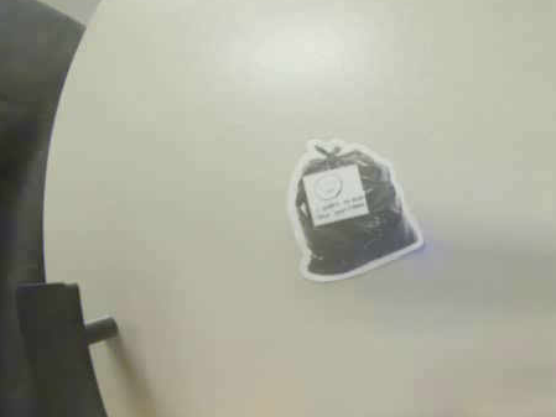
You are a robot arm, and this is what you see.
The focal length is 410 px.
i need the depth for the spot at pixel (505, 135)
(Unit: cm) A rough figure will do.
13 centimeters
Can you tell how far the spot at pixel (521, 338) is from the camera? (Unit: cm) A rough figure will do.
11 centimeters
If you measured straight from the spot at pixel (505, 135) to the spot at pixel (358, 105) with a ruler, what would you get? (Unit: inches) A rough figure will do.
2 inches
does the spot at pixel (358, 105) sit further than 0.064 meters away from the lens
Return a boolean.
true
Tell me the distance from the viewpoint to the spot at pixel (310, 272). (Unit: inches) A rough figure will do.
5 inches
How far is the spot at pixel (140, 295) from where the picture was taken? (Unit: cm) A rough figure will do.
16 centimeters
